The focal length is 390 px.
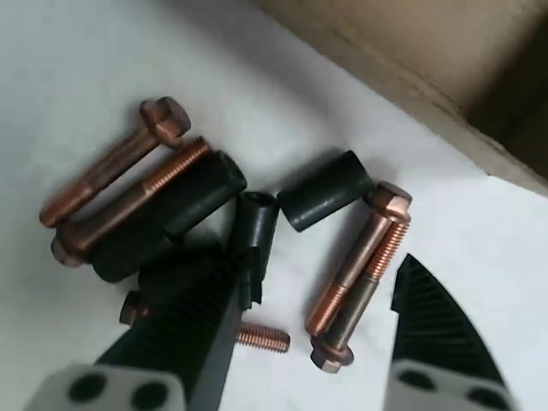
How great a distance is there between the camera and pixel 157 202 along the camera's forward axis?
0.465 feet

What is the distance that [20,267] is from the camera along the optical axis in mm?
167

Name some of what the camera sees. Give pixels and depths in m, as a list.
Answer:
- copper-coloured bolts [356, 257]: 0.153 m
- shorter sleeve [325, 190]: 0.137 m

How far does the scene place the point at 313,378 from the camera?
7.16 inches

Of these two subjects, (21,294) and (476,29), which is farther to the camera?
(21,294)

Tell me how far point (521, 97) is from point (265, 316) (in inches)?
5.23

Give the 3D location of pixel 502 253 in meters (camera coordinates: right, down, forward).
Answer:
(0.092, 0.020, 0.161)

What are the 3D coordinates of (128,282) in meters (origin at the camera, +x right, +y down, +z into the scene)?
(-0.067, 0.034, 0.168)

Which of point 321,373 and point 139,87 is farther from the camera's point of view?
point 321,373

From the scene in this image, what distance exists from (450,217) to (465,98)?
4.6 centimetres

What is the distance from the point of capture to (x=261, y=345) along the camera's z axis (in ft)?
0.550

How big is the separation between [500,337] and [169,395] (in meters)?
0.158

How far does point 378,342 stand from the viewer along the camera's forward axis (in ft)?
0.575

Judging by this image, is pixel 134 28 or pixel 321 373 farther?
pixel 321 373

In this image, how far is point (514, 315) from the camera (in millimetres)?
170

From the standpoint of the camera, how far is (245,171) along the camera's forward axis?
0.152m

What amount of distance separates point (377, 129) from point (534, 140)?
5.1 centimetres

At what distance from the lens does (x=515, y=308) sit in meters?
0.169
